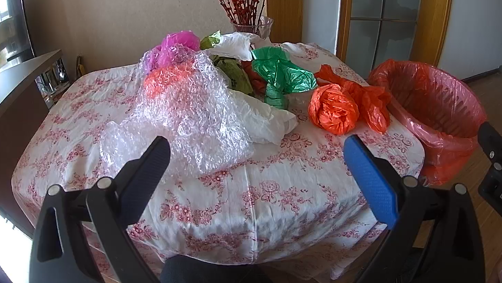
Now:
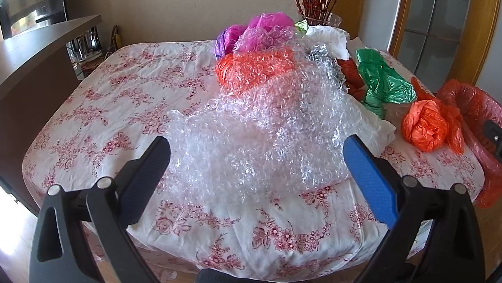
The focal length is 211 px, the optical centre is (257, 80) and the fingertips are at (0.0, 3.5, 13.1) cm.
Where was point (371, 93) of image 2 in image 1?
[270, 87]
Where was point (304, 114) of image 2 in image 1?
[194, 111]
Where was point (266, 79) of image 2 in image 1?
[164, 88]
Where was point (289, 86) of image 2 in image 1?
[180, 91]
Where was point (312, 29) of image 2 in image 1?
[223, 38]
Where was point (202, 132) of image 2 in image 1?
[125, 134]
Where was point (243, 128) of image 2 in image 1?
[153, 128]
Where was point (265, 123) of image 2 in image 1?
[167, 123]
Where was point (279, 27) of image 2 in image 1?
[182, 43]
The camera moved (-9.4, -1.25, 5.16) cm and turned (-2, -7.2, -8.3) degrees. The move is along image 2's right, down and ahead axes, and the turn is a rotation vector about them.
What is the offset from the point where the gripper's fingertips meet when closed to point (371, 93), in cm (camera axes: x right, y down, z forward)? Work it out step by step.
In image 1: (270, 87)
Lens distortion: too large to triangulate
Estimated depth ≈ 24.8 cm
Right of the camera ≈ 15.0 cm
Down from the camera ≈ 1.7 cm
Offset = (right, down, depth) - fingertips = (15.0, 1.7, 24.8) - (0.0, 3.5, 13.1) = (15.0, -1.8, 11.7) cm
Is that point where the fingertips would close? no
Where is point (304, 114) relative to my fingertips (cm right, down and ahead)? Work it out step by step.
In image 1: (194, 111)
Lens distortion: small
With the camera's turn undone = (194, 111) rotated by (2, 7.2, 8.3) degrees = (219, 96)
Disparity in x = 219 - 304 = -85 px
Pixels from centre = 219 - 257 = -38 px
Depth = (focal length · move right - pixels from centre · move ahead) / disparity = (211 · (-9.4) - (-38) · 5.16) / (-85) = (-1983.4 - (-196.08)) / (-85) = -1787.32 / (-85) = 21.0 cm
Right of the camera = (x - centre x) · depth / focal length = (304 - 257) · 21.0 / 211 = 4.7 cm
Down from the camera = (y - centre y) · depth / focal length = (114 - 80) · 21.0 / 211 = 3.4 cm
Offset = (right, down, depth) - fingertips = (4.7, 3.4, 21.0) - (0.0, 3.5, 13.1) = (4.7, -0.1, 7.9) cm
Is that point where the fingertips would close? no
